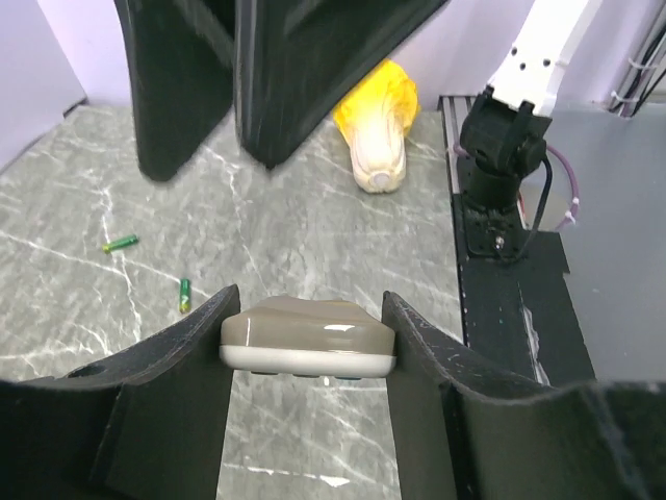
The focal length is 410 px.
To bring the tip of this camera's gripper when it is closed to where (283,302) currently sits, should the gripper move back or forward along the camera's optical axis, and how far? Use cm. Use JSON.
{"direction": "back", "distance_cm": 2.6}

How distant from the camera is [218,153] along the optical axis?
2.184 ft

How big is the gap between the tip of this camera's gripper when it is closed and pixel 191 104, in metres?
0.11

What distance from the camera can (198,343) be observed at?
0.10 meters

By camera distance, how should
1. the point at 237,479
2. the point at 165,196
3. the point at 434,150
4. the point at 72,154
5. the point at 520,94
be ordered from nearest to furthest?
the point at 237,479 → the point at 520,94 → the point at 165,196 → the point at 434,150 → the point at 72,154

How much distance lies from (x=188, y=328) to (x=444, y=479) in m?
0.07

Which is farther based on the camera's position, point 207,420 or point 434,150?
point 434,150

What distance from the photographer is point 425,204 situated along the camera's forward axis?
55.7 centimetres

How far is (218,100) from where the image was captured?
0.620ft

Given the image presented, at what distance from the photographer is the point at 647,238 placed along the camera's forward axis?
492 mm

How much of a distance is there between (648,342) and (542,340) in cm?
10.4

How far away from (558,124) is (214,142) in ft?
1.88

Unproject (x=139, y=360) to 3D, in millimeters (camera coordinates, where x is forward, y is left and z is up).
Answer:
(83, 39, -22)

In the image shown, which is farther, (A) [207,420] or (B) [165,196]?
(B) [165,196]

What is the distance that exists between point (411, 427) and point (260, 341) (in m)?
0.04

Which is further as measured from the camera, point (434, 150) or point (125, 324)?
point (434, 150)

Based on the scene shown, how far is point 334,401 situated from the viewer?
15.04 inches

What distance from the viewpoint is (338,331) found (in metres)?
0.11

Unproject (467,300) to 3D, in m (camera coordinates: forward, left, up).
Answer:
(0.447, -0.149, -0.053)

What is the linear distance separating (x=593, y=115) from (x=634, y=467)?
811 mm

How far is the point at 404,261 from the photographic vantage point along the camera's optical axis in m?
0.49

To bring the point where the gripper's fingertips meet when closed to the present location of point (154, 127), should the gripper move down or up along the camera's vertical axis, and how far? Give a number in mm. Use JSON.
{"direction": "up", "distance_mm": 70}

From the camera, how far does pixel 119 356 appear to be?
87 mm

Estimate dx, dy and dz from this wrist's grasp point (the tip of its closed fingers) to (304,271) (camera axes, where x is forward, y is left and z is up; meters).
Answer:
(0.340, 0.027, -0.005)

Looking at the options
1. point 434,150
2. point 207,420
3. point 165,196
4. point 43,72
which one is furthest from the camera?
point 43,72

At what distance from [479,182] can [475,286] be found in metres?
0.14

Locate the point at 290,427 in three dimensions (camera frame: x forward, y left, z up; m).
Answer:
(0.368, 0.037, -0.158)
